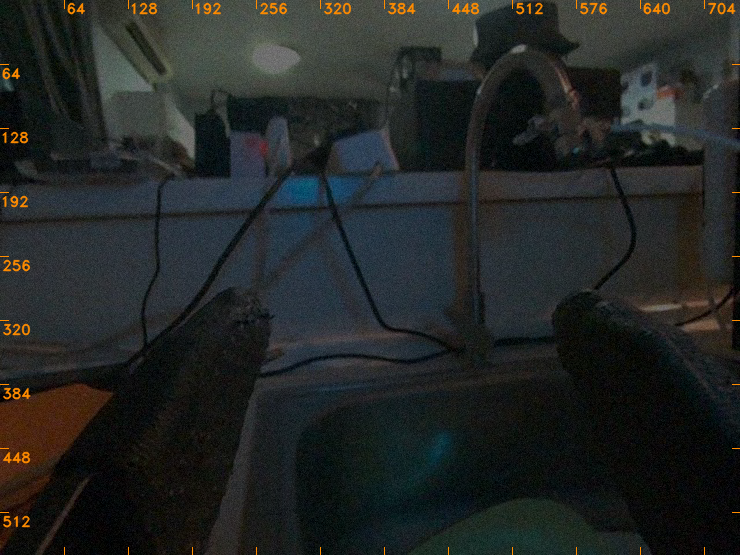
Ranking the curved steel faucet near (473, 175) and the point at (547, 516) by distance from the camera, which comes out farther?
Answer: curved steel faucet near (473, 175)
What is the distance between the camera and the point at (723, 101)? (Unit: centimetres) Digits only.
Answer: 51.5
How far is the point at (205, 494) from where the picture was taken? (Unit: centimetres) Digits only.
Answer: 7.0
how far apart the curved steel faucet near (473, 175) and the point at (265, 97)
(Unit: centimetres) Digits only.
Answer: 28.1
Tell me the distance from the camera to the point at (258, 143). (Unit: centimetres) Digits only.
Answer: 58.0
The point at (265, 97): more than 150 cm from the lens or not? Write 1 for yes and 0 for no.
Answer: 0
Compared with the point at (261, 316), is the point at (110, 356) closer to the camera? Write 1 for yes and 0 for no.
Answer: 0
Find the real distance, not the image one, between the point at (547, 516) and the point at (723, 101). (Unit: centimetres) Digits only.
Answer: 48.3
